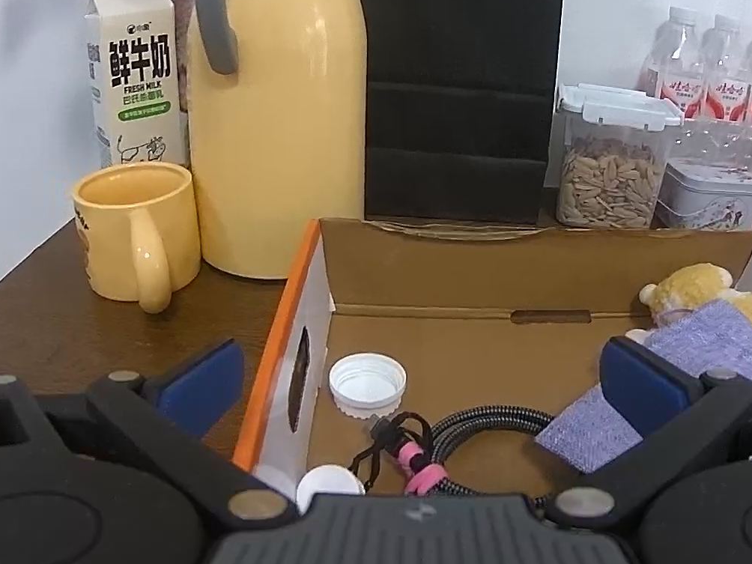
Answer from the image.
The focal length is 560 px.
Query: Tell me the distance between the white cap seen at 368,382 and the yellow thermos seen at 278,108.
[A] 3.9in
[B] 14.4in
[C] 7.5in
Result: [C]
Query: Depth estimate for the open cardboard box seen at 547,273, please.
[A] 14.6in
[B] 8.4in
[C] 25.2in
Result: [A]
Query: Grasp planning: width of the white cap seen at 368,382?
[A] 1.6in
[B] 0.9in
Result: [A]
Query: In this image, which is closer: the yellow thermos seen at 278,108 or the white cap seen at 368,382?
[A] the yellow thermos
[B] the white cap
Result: [B]
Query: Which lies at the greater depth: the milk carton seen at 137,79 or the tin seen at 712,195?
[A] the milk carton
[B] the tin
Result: [B]
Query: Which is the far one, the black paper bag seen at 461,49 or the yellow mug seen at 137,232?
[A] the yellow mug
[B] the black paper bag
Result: [B]
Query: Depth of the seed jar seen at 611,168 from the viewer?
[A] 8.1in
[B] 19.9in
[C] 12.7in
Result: [B]
